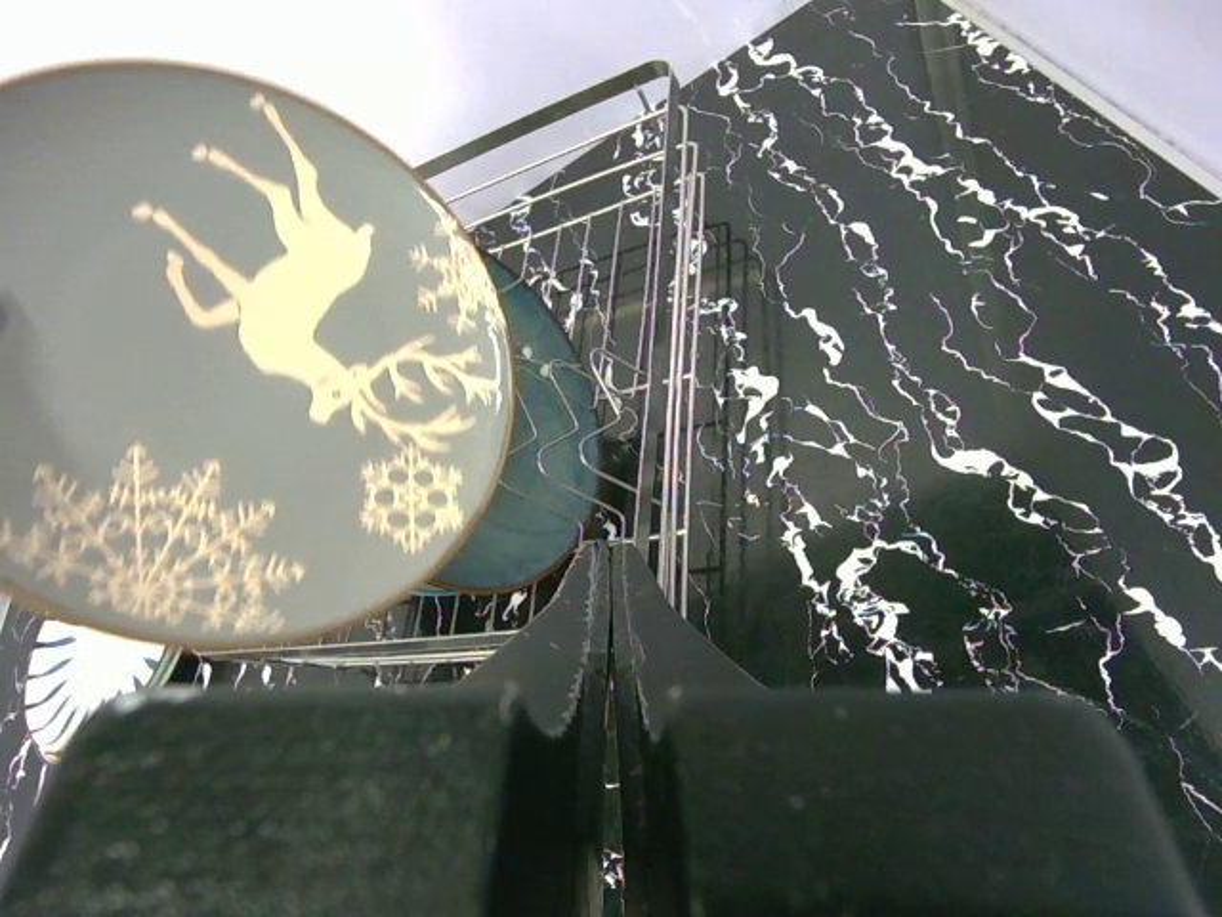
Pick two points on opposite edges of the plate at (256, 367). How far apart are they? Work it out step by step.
True size ≈ 20.5 cm
Edge pixels: (257, 83), (257, 646)
Size in the image = 646 - 83 = 563 px
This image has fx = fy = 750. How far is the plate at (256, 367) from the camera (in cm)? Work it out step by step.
Distance from the camera = focal length · true size / size in the image = 750 · 20.5 / 563 = 27.3 cm
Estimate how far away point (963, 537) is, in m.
0.372
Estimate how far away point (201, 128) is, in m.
0.265
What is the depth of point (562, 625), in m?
0.102
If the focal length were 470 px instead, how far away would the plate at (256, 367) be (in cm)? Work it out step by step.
Distance from the camera = focal length · true size / size in the image = 470 · 20.5 / 563 = 17.1 cm
